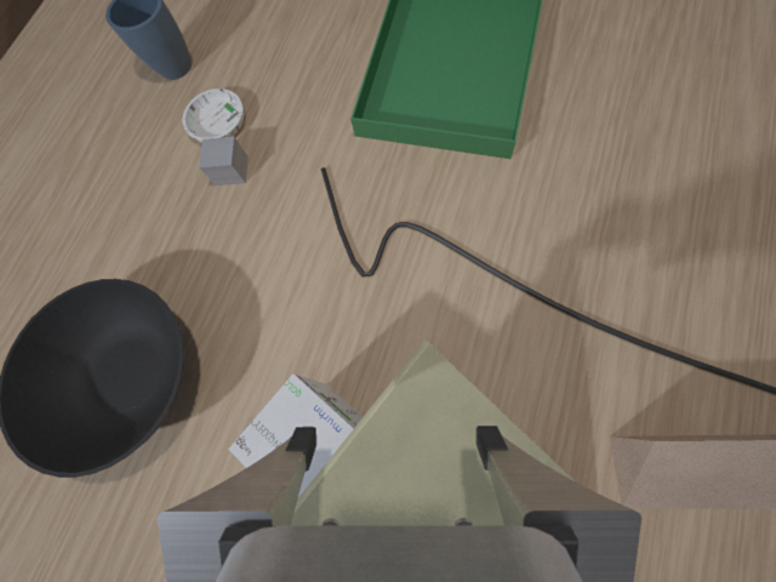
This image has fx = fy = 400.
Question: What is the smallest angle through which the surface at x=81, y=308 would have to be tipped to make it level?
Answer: ~58°

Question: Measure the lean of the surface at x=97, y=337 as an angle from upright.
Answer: ~54°

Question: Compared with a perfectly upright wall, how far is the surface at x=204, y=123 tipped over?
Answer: ~90°

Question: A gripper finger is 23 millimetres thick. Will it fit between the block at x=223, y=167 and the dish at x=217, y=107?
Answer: no

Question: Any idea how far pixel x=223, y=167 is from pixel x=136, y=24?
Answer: ~188 millimetres

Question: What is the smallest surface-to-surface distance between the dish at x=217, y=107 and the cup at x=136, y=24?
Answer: ~42 millimetres

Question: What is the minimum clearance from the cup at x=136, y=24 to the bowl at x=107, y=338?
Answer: ~223 millimetres

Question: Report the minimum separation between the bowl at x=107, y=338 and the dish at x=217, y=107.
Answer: ~151 millimetres

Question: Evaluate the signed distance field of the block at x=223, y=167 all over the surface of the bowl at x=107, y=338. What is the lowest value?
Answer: ~111 millimetres

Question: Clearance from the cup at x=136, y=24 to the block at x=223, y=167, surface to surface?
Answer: ~107 millimetres

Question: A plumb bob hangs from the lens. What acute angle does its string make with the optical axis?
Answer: ~18°

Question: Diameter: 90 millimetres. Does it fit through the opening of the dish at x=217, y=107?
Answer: no

